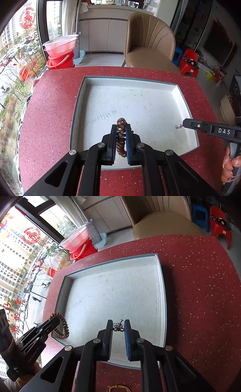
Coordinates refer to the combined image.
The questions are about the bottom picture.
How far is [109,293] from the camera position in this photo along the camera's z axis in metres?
0.214

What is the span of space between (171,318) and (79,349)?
0.500ft

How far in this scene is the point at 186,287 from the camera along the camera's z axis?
15.6 centimetres

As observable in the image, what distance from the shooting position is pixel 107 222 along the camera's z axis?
1.120 metres

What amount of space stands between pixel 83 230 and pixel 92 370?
1038mm

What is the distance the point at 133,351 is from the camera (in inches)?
2.64

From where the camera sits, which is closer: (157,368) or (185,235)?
(157,368)

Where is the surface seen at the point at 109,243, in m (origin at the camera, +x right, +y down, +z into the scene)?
(-0.162, -0.749, 1.253)

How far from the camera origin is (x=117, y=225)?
116.5 cm

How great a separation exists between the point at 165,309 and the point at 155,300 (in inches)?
1.72

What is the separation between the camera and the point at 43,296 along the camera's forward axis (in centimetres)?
216.6

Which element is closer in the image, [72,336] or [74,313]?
[72,336]

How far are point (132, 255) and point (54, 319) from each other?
245mm

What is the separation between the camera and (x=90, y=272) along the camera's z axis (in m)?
0.257

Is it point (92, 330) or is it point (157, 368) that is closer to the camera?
point (157, 368)

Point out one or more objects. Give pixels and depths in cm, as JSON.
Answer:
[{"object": "small charm", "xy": [118, 327], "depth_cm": 12.6}]

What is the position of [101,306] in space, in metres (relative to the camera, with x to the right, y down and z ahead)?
(-0.044, 0.029, 0.210)

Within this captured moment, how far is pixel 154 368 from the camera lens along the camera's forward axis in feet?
0.140
